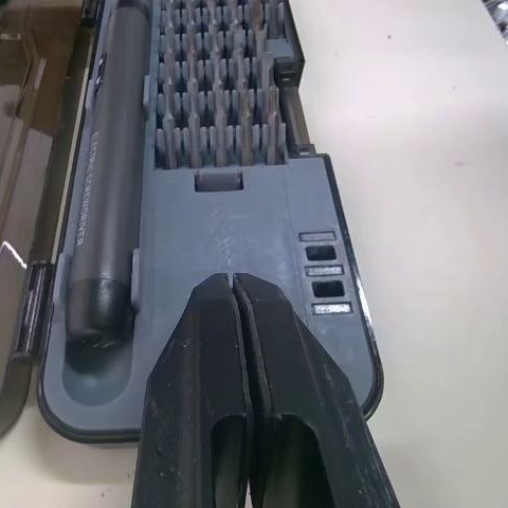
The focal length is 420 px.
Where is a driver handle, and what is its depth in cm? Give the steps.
Pixel: (108, 180)
Opposite edges: (86, 170), (142, 174)
Size in pixels = sqrt((142 - 86)^2 + (174 - 170)^2) = 56 px
Actual size ≈ 1.6 cm
Distance = focal length * actual size / size in pixels = 420 * 1.6 / 56 = 12.0 cm
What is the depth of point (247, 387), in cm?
6.0
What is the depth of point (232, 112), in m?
0.140
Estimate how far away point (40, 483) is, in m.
0.100
